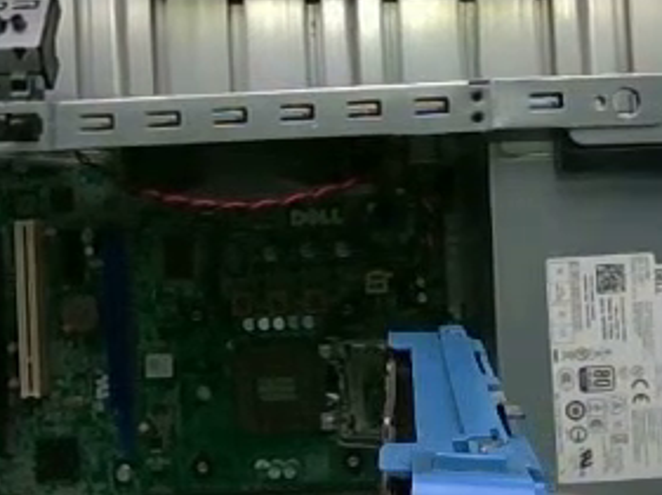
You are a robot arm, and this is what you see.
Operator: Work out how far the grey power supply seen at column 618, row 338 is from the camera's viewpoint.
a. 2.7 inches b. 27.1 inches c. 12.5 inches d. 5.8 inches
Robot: c
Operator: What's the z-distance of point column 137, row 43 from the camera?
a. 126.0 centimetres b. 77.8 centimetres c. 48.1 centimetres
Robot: c
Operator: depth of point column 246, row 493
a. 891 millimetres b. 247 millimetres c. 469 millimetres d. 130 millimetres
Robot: c
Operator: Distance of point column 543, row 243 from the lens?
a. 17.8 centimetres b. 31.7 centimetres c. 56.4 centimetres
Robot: b
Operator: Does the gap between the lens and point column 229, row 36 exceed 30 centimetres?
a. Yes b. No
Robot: a
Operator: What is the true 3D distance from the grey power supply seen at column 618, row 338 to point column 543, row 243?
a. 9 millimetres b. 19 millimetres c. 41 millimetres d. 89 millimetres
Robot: c
